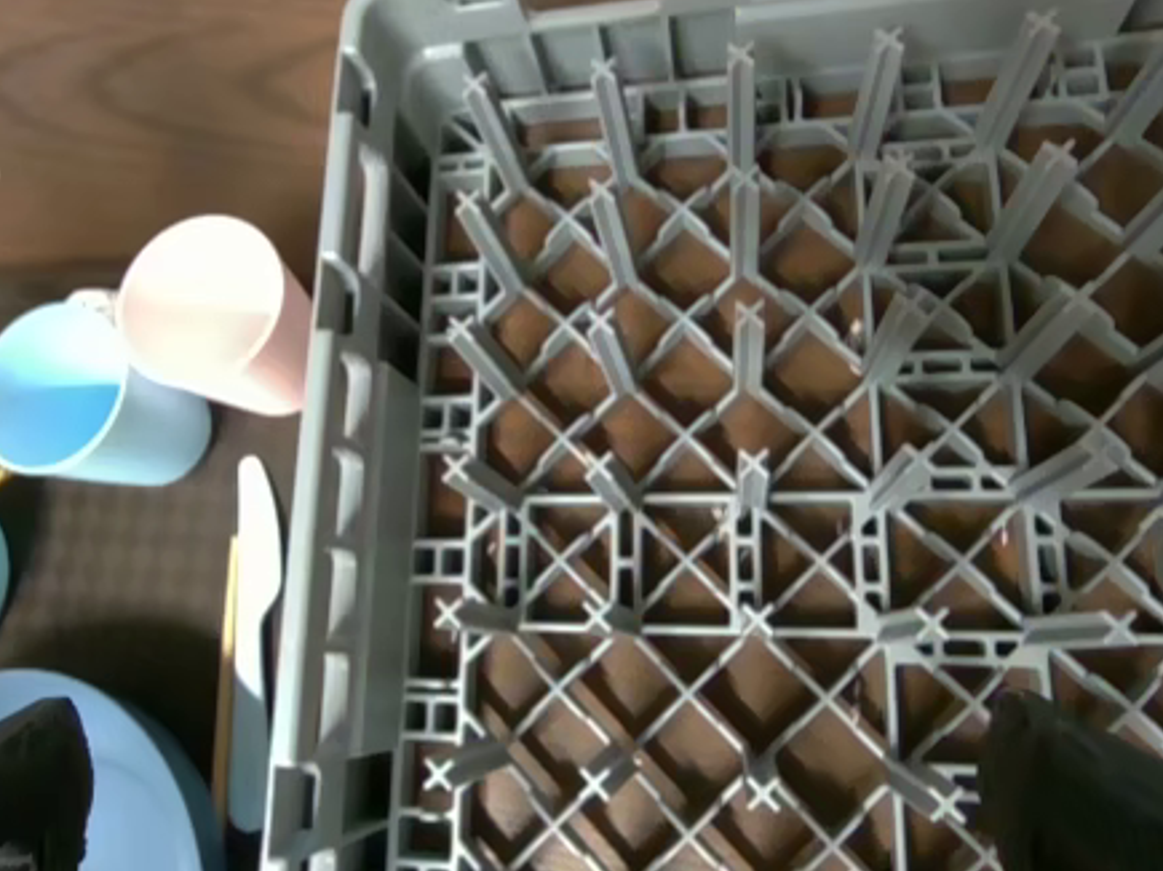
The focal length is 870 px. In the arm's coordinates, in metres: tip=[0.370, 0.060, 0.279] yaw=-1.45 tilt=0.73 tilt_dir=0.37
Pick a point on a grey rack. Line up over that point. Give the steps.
Grey rack: pixel (854, 412)
Going straight down, the gripper lands at: (690, 710)
Offset right in the image ≈ 0.073 m
Offset up in the image ≈ 0.121 m
Image right, in the arm's axes = (cos(yaw), sin(yaw)) = (cos(-1.45), sin(-1.45)) = (0.121, -0.993)
Image up, in the arm's axes = (-sin(yaw), cos(yaw)) = (0.993, 0.121)
Move = offset right · image right + offset up · image up = 0.073 · (0.121, -0.993) + 0.121 · (0.993, 0.121) = (0.129, -0.058) m
New position = tip + move = (0.370, 0.060) + (0.129, -0.058) = (0.499, 0.002) m
Distance to move = √(0.129² + (-0.058)²) = 0.141 m
Lined up already (within 0.02 m)? 0.141 ≥ 0.02, so no
